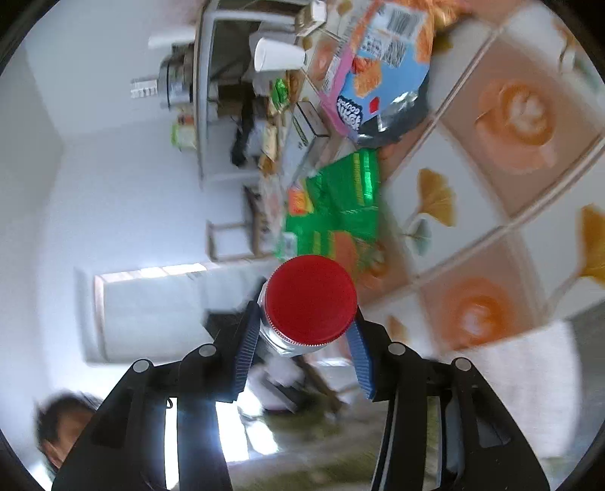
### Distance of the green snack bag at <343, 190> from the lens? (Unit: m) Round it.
That's 0.25m.

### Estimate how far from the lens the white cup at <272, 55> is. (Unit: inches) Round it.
Approximately 12in.

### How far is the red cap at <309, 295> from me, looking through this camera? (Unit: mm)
About 92mm.

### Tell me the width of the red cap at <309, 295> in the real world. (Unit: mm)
Best guess: 37mm.

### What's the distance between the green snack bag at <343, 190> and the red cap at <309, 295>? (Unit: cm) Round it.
approx 19cm

